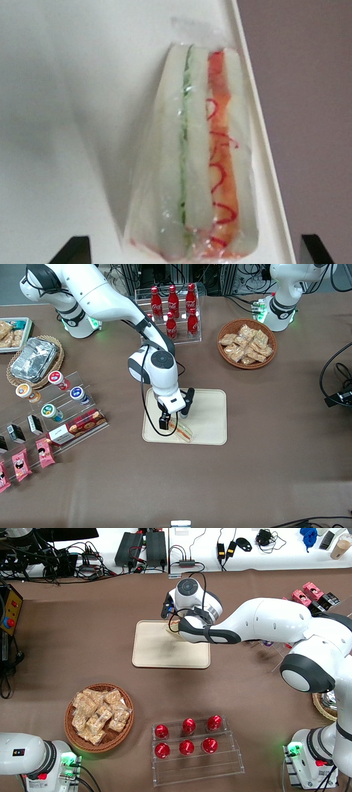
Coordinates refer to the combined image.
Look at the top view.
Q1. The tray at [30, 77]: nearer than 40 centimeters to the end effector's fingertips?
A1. Yes.

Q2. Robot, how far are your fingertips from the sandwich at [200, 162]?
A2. Measured from the fingertips, the sandwich at [200, 162] is 5.0 centimeters away.

